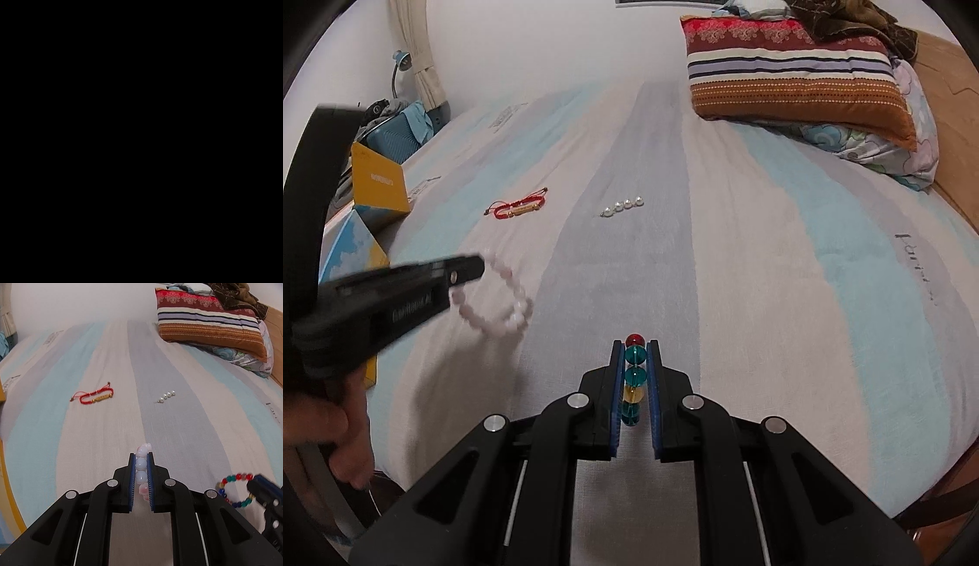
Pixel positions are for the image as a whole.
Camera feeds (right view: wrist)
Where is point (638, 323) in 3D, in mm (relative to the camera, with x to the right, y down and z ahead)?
(1, 32, 218)

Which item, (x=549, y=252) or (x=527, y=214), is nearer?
(x=549, y=252)

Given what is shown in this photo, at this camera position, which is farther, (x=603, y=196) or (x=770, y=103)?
(x=770, y=103)

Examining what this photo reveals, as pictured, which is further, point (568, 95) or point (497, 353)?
point (568, 95)

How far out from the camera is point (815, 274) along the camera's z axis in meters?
0.235

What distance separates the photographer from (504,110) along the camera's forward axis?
852 mm

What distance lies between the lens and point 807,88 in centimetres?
42.3

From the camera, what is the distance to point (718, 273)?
0.246 meters

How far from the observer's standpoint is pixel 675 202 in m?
0.328

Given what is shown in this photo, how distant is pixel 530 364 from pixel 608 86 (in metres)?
1.117

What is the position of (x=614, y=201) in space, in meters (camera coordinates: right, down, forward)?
(-0.030, -0.109, 0.337)

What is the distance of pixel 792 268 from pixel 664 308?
0.143m

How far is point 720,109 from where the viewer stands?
0.608m

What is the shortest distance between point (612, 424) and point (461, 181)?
2.036 feet

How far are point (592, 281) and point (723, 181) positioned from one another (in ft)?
0.853

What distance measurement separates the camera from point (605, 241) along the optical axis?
283 millimetres

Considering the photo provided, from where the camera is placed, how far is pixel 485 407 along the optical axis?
6.73 inches
